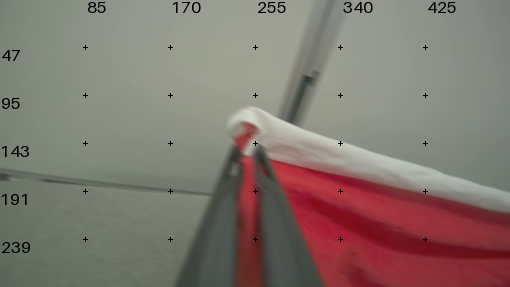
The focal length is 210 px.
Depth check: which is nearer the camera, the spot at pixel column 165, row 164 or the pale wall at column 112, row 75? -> The pale wall at column 112, row 75 is nearer the lens.
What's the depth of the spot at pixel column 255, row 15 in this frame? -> It's roughly 374 mm from the lens.
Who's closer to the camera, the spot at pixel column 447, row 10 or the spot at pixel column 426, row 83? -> The spot at pixel column 447, row 10 is closest.
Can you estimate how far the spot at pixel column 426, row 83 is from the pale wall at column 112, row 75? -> Roughly 700 mm.
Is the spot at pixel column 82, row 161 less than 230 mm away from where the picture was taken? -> No
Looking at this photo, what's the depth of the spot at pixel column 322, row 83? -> The depth is 453 mm.
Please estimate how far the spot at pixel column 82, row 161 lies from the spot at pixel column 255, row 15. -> It's about 515 mm.
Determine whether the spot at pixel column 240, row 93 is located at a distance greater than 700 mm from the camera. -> No
